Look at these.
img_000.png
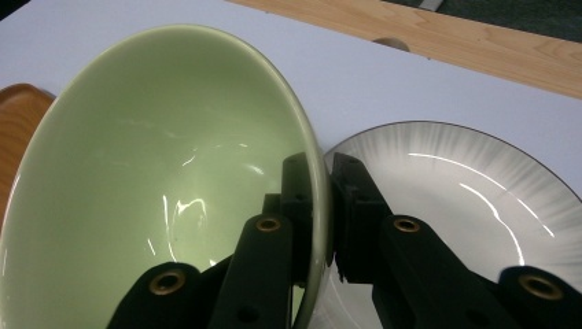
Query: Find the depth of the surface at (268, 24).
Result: About 0.359m.
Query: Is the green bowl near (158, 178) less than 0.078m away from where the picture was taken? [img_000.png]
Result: Nope.
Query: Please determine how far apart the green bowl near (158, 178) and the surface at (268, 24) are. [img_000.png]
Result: About 0.259m.
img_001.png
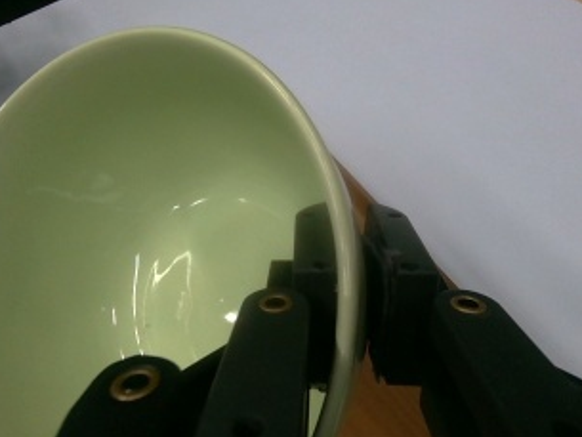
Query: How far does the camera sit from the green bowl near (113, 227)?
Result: About 0.178m.
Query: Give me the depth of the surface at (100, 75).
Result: About 0.139m.
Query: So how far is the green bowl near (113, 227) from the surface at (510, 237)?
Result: About 0.198m.
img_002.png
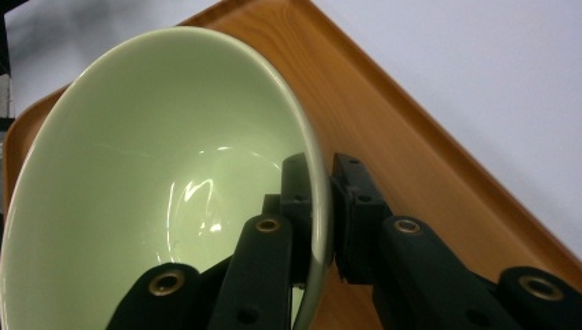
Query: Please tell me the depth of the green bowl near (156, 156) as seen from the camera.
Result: About 0.177m.
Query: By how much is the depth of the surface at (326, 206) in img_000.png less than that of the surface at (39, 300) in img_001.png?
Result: 0.087m.
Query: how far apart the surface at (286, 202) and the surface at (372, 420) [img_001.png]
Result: About 0.107m.
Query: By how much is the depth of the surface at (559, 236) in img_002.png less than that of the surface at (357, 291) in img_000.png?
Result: 0.046m.
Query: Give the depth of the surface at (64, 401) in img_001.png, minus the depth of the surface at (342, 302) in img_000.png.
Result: -0.031m.
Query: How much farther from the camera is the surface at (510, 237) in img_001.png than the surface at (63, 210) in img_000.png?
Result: 0.065m.
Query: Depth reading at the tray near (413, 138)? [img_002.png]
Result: About 0.181m.
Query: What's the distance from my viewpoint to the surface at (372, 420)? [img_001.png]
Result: About 0.185m.
